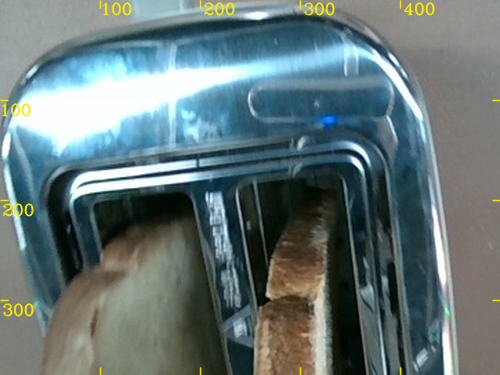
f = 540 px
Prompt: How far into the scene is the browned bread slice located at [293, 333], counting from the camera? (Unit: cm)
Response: approximately 14.4 centimeters

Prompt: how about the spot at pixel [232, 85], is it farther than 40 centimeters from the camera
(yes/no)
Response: no

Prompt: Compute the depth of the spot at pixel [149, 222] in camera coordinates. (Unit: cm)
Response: approximately 20.3 centimeters

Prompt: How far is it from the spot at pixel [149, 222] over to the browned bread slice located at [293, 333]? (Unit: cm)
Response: approximately 8.0 centimeters

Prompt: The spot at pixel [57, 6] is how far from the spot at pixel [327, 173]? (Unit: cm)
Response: approximately 26.4 centimeters

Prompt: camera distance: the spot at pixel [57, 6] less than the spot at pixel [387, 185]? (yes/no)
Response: no

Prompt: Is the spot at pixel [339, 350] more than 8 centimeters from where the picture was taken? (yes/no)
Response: yes

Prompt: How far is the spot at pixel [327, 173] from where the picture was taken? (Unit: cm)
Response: approximately 17.7 centimeters

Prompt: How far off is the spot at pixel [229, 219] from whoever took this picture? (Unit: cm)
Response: approximately 18.5 centimeters

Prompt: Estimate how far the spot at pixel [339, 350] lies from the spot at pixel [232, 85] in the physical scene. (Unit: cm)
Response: approximately 10.1 centimeters

